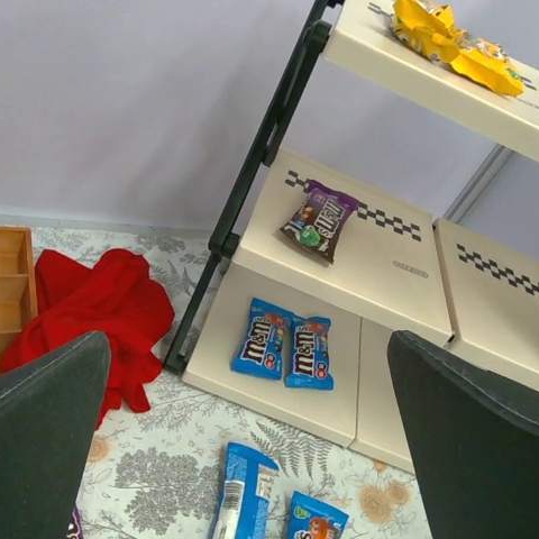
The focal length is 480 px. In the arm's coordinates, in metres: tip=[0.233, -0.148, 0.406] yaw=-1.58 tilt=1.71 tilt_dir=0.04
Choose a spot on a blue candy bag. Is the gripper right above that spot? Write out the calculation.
Blue candy bag: pixel (250, 466)
Going straight down, the gripper lands at: (144, 531)
Gap right in the picture ≈ 0.132 m
Gap up in the picture ≈ 0.158 m
Picture right, in the arm's axes = (cos(yaw), sin(yaw)) = (cos(-1.58), sin(-1.58)) = (-0.009, -1.000)
Picture up, in the arm's axes = (-sin(yaw), cos(yaw)) = (1.000, -0.009)
Move = gap right * picture right + gap up * picture up = 0.132 * (-0.009, -1.000) + 0.158 * (1.000, -0.009) = (0.157, -0.133) m
New position = tip + move = (0.233, -0.148) + (0.157, -0.133) = (0.390, -0.281) m
Distance to move = sqrt(0.157^2 + (-0.133)^2) = 0.206 m
Lined up (within 0.02 m)? 0.206 >= 0.02, so no
